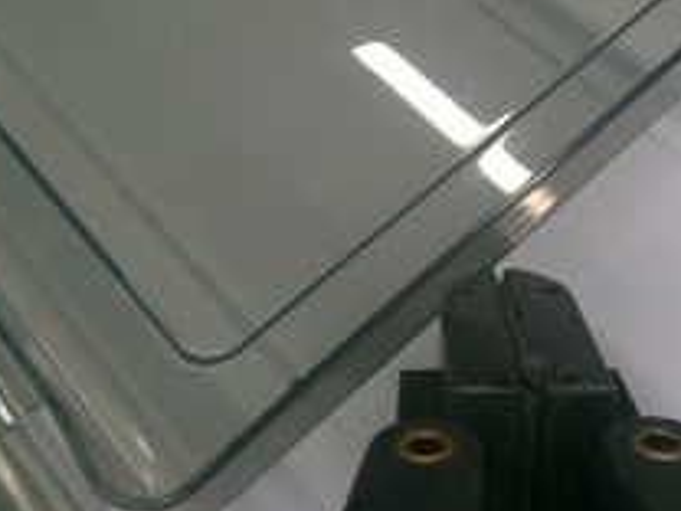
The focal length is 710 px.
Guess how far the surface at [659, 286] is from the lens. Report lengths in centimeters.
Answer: 11.8 cm.
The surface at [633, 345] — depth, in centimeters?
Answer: 11.2 cm.
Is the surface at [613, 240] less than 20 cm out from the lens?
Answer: Yes.
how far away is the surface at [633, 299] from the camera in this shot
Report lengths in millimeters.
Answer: 117 mm.
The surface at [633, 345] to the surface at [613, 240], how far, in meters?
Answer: 0.021 m.
